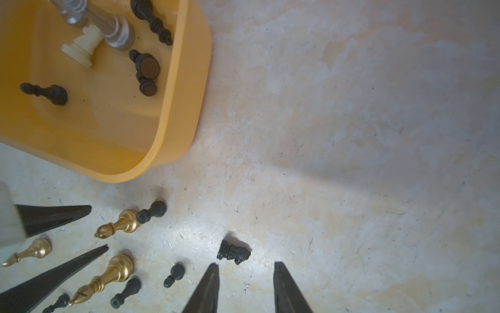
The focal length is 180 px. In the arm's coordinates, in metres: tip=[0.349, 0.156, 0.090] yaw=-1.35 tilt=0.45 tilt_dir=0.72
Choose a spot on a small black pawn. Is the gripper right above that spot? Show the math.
Small black pawn: pixel (54, 92)
Where the gripper would land: (266, 214)
Offset right in the picture ≈ -0.238 m
Offset up in the picture ≈ 0.116 m
Picture right, in the arm's axes = (cos(yaw), sin(yaw)) = (cos(-1.35), sin(-1.35)) = (0.219, -0.976)
Picture up, in the arm's axes = (-sin(yaw), cos(yaw)) = (0.976, 0.219)
Move = offset right · picture right + offset up · picture up = -0.238 · (0.219, -0.976) + 0.116 · (0.976, 0.219) = (0.061, 0.258) m
Target = tip + move = (0.349, 0.156) + (0.061, 0.258) = (0.410, 0.414) m
Length of the move = √(0.061² + 0.258²) = 0.265 m
Lined up (within 0.02 m)? 0.265 ≥ 0.02, so no
